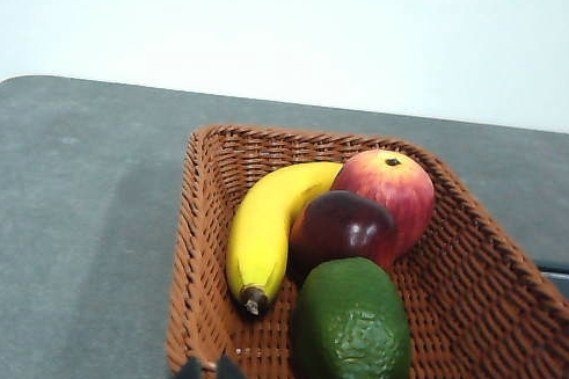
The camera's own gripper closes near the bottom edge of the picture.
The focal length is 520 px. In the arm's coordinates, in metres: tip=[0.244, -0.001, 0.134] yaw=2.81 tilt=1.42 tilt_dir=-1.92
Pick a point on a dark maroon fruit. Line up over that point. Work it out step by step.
Dark maroon fruit: pixel (347, 225)
Where the gripper would land: below the picture
Error right in the picture ≈ 0.083 m
Error up in the picture ≈ 0.176 m
Picture right, in the arm's axes = (cos(yaw), sin(yaw)) = (cos(2.81), sin(2.81)) = (-0.946, 0.326)
Picture up, in the arm's axes = (-sin(yaw), cos(yaw)) = (-0.326, -0.946)
Move = error right × picture right + error up × picture up = 0.083 × (-0.946, 0.326) + 0.176 × (-0.326, -0.946) = (-0.136, -0.139) m
New position = tip + move = (0.244, -0.001) + (-0.136, -0.139) = (0.108, -0.140) m
Length of the move = √((-0.136)² + (-0.139)²) = 0.194 m
Lined up to begin with (within 0.02 m)? 0.194 ≥ 0.02, so no
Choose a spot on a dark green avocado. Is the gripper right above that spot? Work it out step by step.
Dark green avocado: pixel (354, 328)
Where the gripper would land: below the picture
Error right in the picture ≈ 0.070 m
Error up in the picture ≈ 0.097 m
Picture right, in the arm's axes = (cos(yaw), sin(yaw)) = (cos(2.81), sin(2.81)) = (-0.946, 0.326)
Picture up, in the arm's axes = (-sin(yaw), cos(yaw)) = (-0.326, -0.946)
Move = error right × picture right + error up × picture up = 0.070 × (-0.946, 0.326) + 0.097 × (-0.326, -0.946) = (-0.098, -0.069) m
New position = tip + move = (0.244, -0.001) + (-0.098, -0.069) = (0.146, -0.070) m
Length of the move = √((-0.098)² + (-0.069)²) = 0.120 m
Lined up (within 0.02 m)? 0.120 ≥ 0.02, so no
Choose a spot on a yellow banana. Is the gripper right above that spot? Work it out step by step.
Yellow banana: pixel (264, 232)
Where the gripper would land: below the picture
Error right in the picture ≈ 0.039 m
Error up in the picture ≈ 0.188 m
Picture right, in the arm's axes = (cos(yaw), sin(yaw)) = (cos(2.81), sin(2.81)) = (-0.946, 0.326)
Picture up, in the arm's axes = (-sin(yaw), cos(yaw)) = (-0.326, -0.946)
Move = error right × picture right + error up × picture up = 0.039 × (-0.946, 0.326) + 0.188 × (-0.326, -0.946) = (-0.098, -0.165) m
New position = tip + move = (0.244, -0.001) + (-0.098, -0.165) = (0.146, -0.166) m
Length of the move = √((-0.098)² + (-0.165)²) = 0.192 m
Lined up (within 0.02 m)? 0.192 ≥ 0.02, so no
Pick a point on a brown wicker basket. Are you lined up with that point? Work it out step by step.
Brown wicker basket: pixel (479, 316)
Where the gripper would land: below the picture
Error right in the picture ≈ 0.159 m
Error up in the picture ≈ 0.147 m
Picture right, in the arm's axes = (cos(yaw), sin(yaw)) = (cos(2.81), sin(2.81)) = (-0.946, 0.326)
Picture up, in the arm's axes = (-sin(yaw), cos(yaw)) = (-0.326, -0.946)
Move = error right × picture right + error up × picture up = 0.159 × (-0.946, 0.326) + 0.147 × (-0.326, -0.946) = (-0.198, -0.087) m
New position = tip + move = (0.244, -0.001) + (-0.198, -0.087) = (0.046, -0.088) m
Length of the move = √((-0.198)² + (-0.087)²) = 0.216 m
Lined up (within 0.02 m)? 0.216 ≥ 0.02, so no
